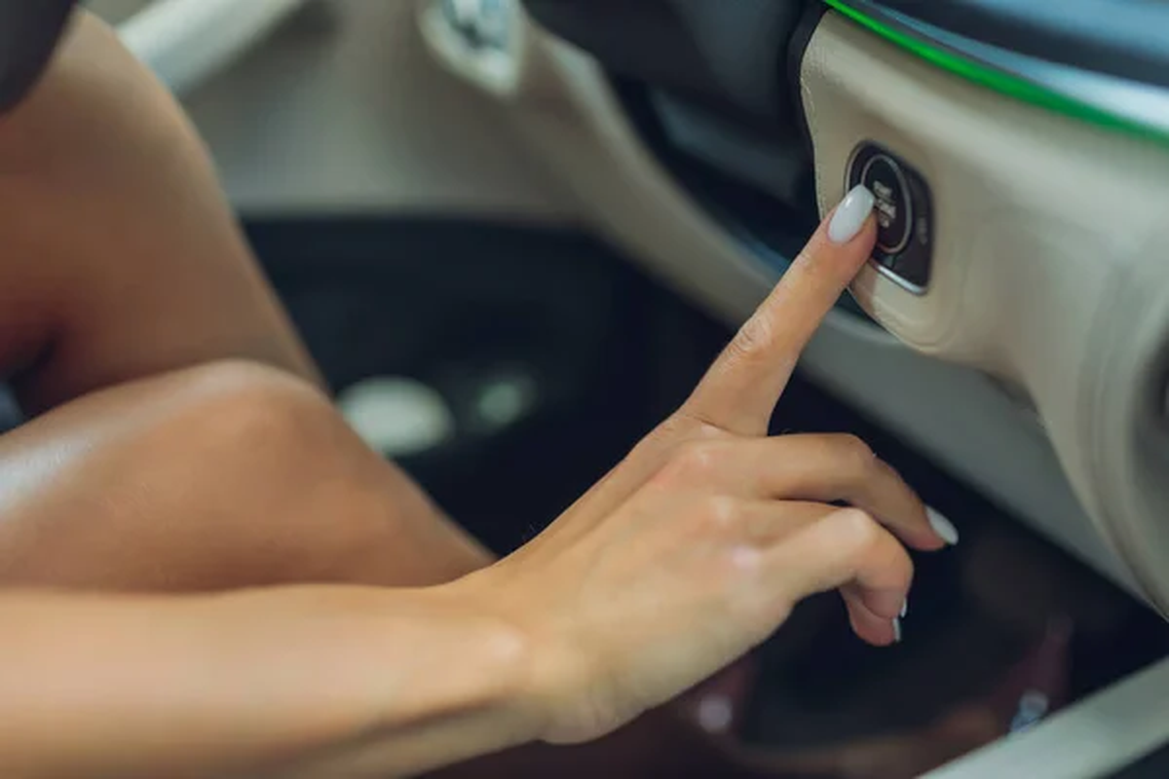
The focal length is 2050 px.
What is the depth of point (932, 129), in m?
0.547
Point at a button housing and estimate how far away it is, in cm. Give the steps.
Position in the image: (897, 215)
Endpoints: (871, 143), (922, 293)
Size in the image = √((922 − 871)² + (293 − 143)²) = 158 px
Real size ≈ 4.5 cm
Depth = focal length × real size ÷ size in the image = 2050 × 4.5 ÷ 158 = 58.4 cm
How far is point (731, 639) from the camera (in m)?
0.553
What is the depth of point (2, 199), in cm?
67.0
